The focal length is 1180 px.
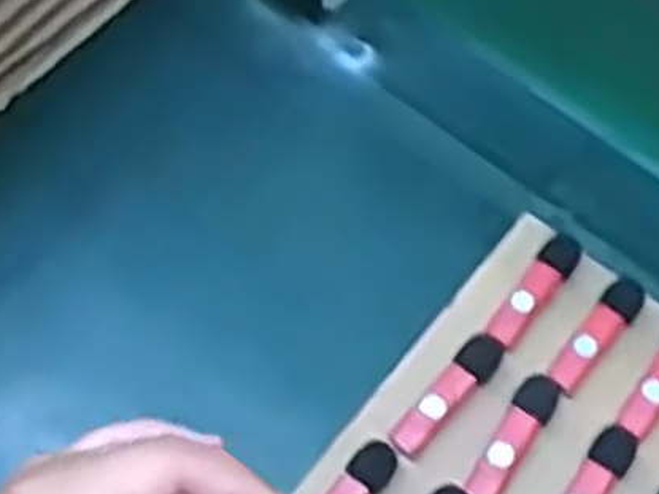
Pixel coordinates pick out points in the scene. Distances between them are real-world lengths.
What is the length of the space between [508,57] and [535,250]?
0.376ft

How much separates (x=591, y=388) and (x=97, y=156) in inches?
11.35

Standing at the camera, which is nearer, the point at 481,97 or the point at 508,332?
the point at 508,332

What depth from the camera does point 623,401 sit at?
53.9cm

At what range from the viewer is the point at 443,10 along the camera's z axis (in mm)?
627

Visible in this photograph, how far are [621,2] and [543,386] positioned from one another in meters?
0.280

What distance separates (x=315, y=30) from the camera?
0.651 metres

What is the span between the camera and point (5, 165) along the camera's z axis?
63.7 centimetres

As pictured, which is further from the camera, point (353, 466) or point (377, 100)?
point (377, 100)

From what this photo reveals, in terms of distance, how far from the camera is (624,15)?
695 millimetres

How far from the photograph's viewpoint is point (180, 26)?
66.4 centimetres

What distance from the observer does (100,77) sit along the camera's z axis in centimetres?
65.6

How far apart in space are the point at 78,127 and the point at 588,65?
0.281 metres

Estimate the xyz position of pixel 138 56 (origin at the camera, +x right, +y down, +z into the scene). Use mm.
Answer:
(-105, -106, 660)

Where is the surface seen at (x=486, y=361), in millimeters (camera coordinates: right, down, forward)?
(74, 53, 552)

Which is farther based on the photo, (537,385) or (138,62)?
(138,62)

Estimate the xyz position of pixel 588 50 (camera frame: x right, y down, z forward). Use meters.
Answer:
(0.147, -0.112, 0.655)

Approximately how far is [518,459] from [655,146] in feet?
0.631

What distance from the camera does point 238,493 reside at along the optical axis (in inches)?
14.75

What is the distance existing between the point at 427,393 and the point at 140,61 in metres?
0.253

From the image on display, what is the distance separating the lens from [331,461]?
536 millimetres
